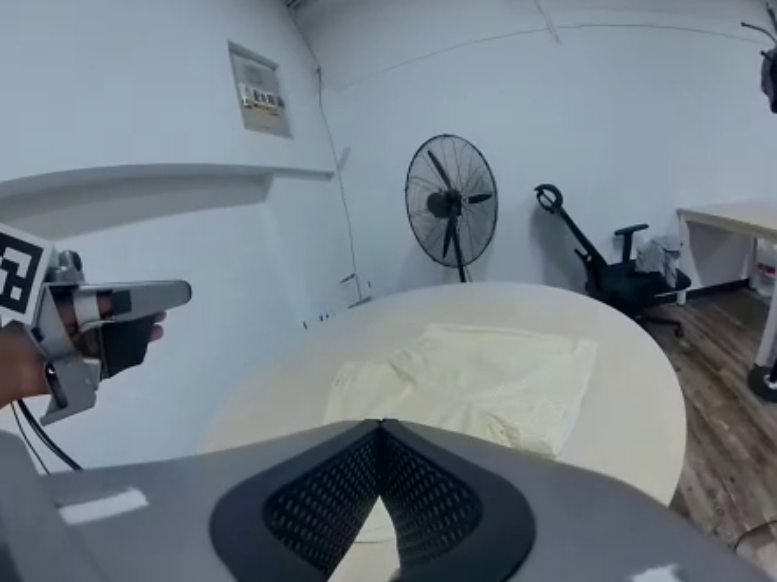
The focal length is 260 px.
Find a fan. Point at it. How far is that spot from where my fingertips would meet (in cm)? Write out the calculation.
Where the fingertips would meet: pixel (369, 414), depth ≈ 10.7 cm
Fan: pixel (451, 188), depth ≈ 145.2 cm
Forward = object depth - fingertip depth = 145.2 - 10.7 = 134.5 cm
Right of the fingertips ≈ 38.7 cm
Down from the fingertips ≈ -64.0 cm
Total distance = √(forward² + right² + down²) = √(134.5² + 38.7² + (-64.0)²) = 153.9 cm
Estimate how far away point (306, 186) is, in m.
1.626
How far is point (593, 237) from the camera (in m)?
1.566
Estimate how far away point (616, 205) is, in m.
1.445
